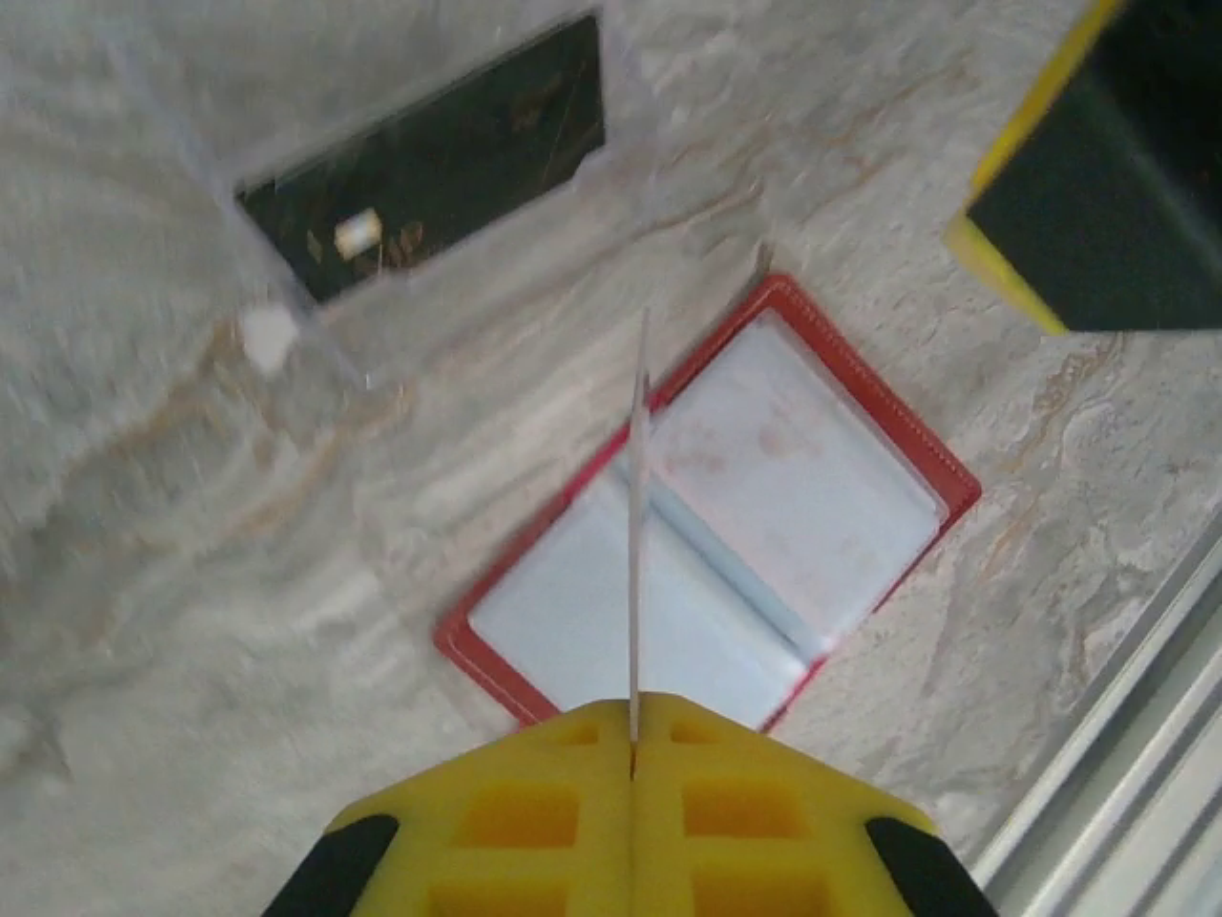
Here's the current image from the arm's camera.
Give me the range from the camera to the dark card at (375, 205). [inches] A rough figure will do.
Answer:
7
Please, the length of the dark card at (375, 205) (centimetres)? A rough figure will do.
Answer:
9
